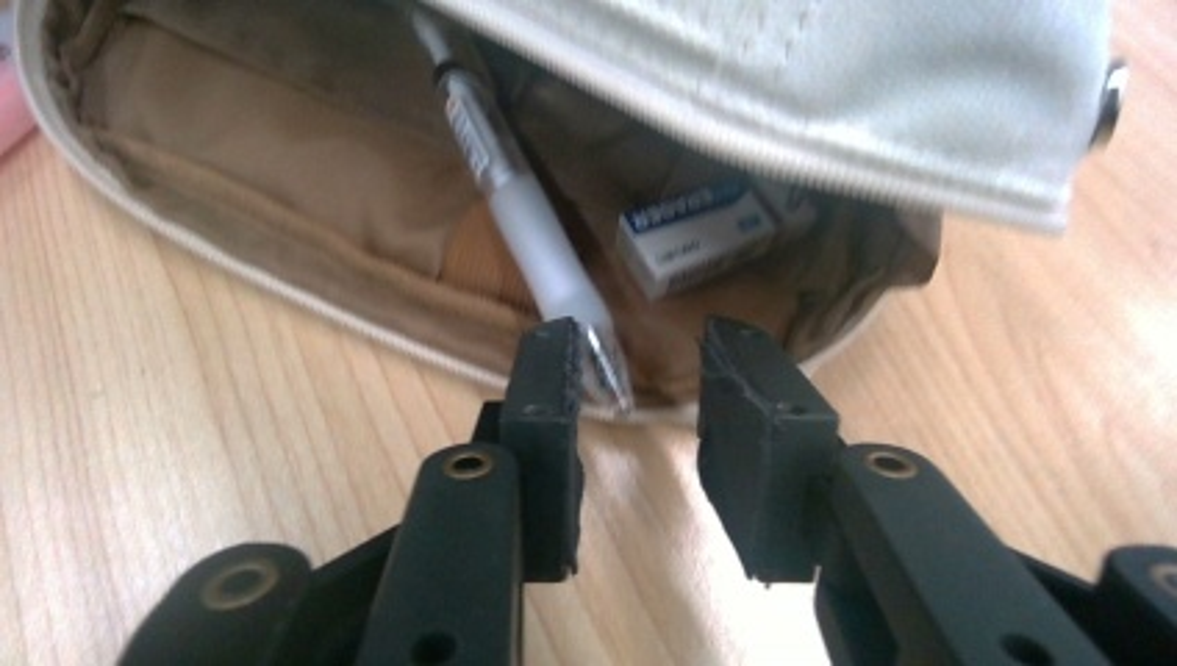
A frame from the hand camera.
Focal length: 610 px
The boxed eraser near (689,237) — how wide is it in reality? Approx. 0.7 inches.
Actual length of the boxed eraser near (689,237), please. Approx. 1.8 inches.
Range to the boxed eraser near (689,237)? Approx. 5.1 inches.
